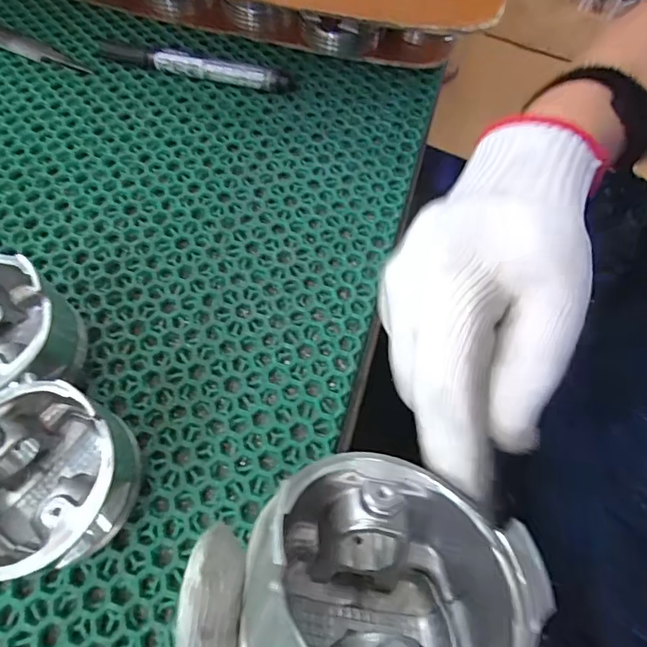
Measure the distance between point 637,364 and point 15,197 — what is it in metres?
0.35

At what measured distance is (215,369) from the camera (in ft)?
0.85

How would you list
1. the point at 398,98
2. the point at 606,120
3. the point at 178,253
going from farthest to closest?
1. the point at 398,98
2. the point at 178,253
3. the point at 606,120

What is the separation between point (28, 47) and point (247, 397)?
32.0 cm

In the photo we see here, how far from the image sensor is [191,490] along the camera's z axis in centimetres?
23.6

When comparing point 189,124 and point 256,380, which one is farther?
point 189,124

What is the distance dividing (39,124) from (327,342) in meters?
0.25

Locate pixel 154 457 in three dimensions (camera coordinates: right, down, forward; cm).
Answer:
(-8.6, 6.5, 24.0)

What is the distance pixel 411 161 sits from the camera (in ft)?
1.04

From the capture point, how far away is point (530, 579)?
0.13 meters

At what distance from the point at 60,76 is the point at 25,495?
0.948ft

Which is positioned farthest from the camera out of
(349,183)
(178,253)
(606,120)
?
(349,183)

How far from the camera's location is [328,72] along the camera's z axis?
13.66 inches

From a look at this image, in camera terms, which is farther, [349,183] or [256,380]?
[349,183]

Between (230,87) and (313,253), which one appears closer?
(313,253)

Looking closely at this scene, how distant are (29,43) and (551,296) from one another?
0.40m

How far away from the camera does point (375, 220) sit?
0.30m

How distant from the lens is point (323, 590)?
166 mm

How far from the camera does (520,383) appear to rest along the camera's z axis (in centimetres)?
16.3

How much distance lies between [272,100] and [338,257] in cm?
13.9

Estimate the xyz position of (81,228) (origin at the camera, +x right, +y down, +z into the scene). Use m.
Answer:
(-0.151, -0.060, 0.280)

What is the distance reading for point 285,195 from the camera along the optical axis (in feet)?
0.99

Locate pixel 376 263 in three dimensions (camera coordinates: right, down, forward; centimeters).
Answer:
(3.1, -3.9, 28.8)
